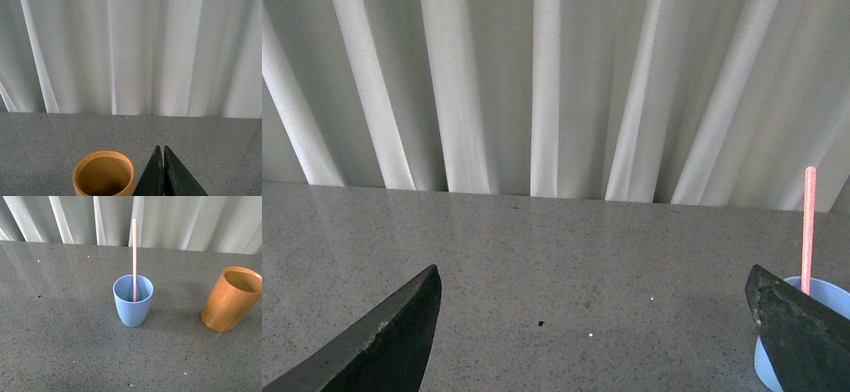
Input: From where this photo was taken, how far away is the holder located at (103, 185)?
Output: Looking through the camera, the holder located at (103, 185) is about 12.2 inches away.
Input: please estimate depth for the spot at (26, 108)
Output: In camera coordinates, the spot at (26, 108) has a depth of 24.3 inches.
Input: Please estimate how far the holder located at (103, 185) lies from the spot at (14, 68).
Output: The real-world distance between the holder located at (103, 185) and the spot at (14, 68) is approximately 16.6 inches.
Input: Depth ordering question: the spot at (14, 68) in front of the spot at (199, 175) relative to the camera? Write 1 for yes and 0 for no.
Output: 0
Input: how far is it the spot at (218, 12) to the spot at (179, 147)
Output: The spot at (218, 12) and the spot at (179, 147) are 12.7 inches apart.
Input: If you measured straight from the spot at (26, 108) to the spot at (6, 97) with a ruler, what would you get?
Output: The actual distance between the spot at (26, 108) and the spot at (6, 97) is close to 2.4 inches.
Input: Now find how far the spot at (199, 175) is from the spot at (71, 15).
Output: The real-world distance between the spot at (71, 15) and the spot at (199, 175) is approximately 18.2 inches.
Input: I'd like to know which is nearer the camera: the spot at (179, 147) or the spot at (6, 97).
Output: Looking at the spot at (179, 147) and the spot at (6, 97), the camera sits closer to the spot at (179, 147).
